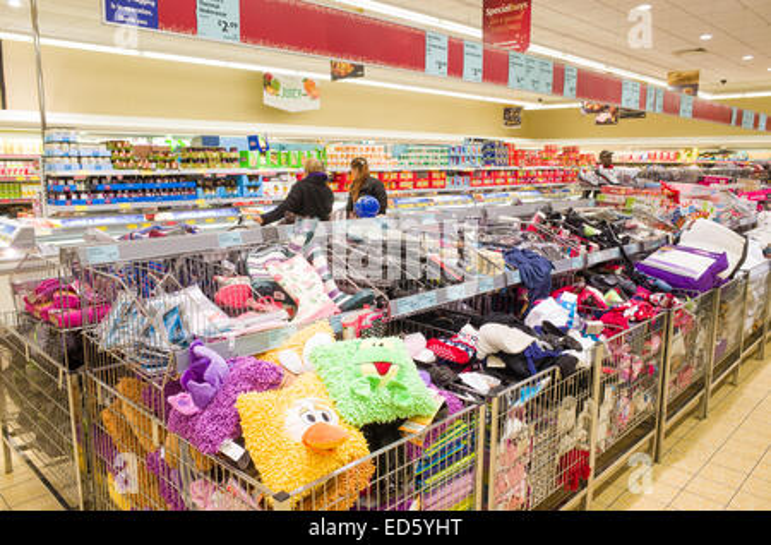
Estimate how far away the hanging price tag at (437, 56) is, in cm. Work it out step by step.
Opposite edges: (436, 32), (435, 75)
Physical size ≈ 32.5 cm
Size in the image = √((436 - 435)² + (75 - 32)²) = 43 px
Focal length ≈ 580 px
Depth = focal length × physical size / size in the image = 580 × 32.5 / 43 = 438.4 cm
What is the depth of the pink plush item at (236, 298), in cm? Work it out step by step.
Opposite edges: (214, 296), (253, 296)
Physical size ≈ 14.4 cm
Size in the image = 253 - 214 = 39 px
Depth = focal length × physical size / size in the image = 580 × 14.4 / 39 = 214.2 cm
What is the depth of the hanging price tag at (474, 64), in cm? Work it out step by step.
Opposite edges: (473, 41), (472, 82)
Physical size ≈ 33.1 cm
Size in the image = √((473 - 472)² + (82 - 41)²) = 41 px
Depth = focal length × physical size / size in the image = 580 × 33.1 / 41 = 468.2 cm
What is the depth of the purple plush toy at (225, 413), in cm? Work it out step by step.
Opposite edges: (181, 438), (275, 364)
Physical size ≈ 33.5 cm
Size in the image = √((275 - 181)² + (438 - 364)²) = 120 px
Depth = focal length × physical size / size in the image = 580 × 33.5 / 120 = 161.9 cm
